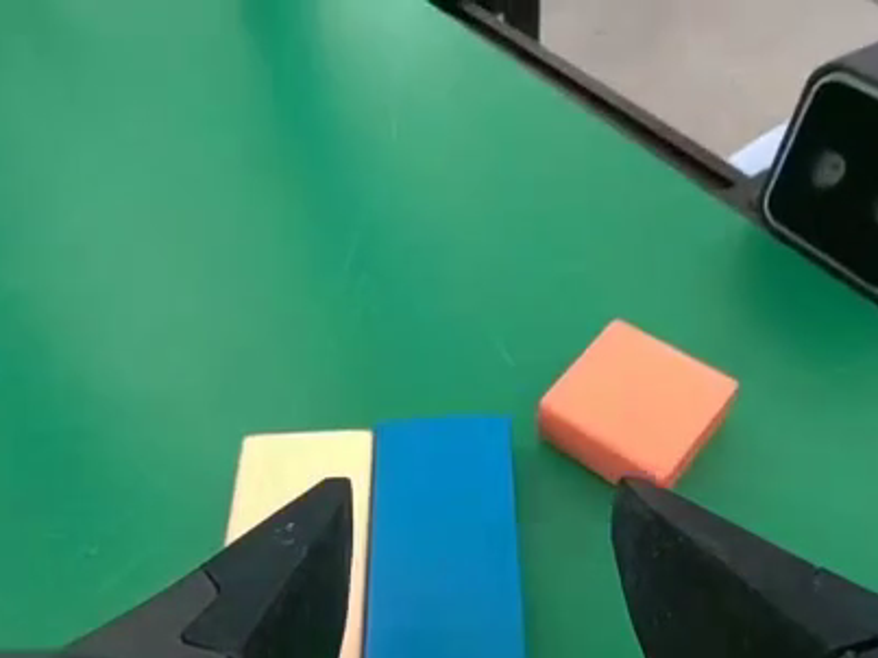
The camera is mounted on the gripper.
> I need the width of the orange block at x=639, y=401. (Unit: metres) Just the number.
0.032
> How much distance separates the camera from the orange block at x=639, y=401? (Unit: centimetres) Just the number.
14.6
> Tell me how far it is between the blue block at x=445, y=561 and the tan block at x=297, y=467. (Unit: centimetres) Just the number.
3.7
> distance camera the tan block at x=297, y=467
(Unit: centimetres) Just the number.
14.7
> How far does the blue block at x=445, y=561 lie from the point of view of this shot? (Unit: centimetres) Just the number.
13.2
